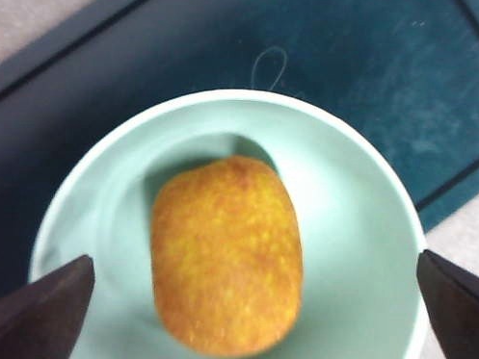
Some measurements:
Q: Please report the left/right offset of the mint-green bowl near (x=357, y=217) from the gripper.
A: 0.037 m to the right.
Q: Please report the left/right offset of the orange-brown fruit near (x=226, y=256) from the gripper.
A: 0.011 m to the left.
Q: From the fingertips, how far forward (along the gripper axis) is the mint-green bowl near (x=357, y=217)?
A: Approx. 0.046 m.
